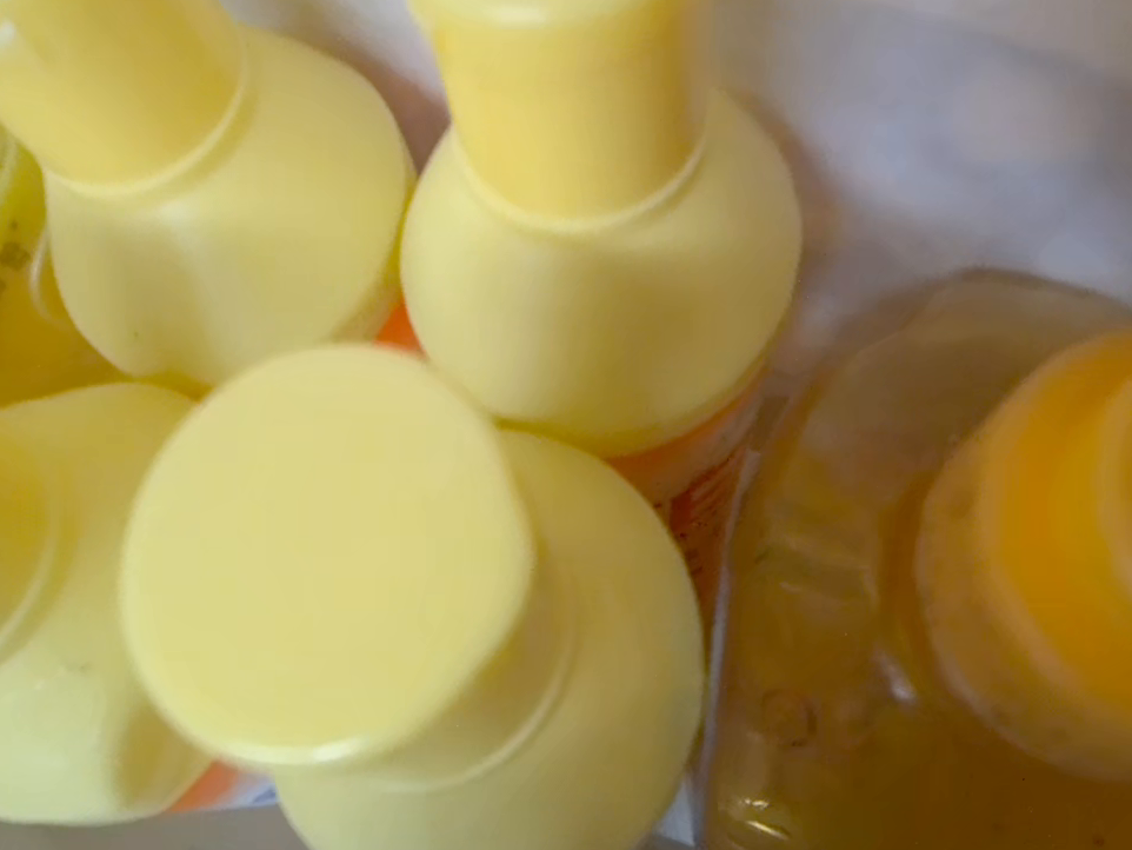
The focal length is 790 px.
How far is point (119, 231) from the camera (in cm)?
9.7
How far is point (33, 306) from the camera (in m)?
0.116
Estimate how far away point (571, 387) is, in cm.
9.0
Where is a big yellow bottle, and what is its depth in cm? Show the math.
Pixel: (604, 237)
Opposite edges: (411, 208), (796, 202)
Size in pixels = √((796 − 411)² + (208 − 202)²) = 385 px
Physical size ≈ 4.4 cm
Distance = focal length × physical size / size in pixels = 790 × 4.4 / 385 = 9.0 cm
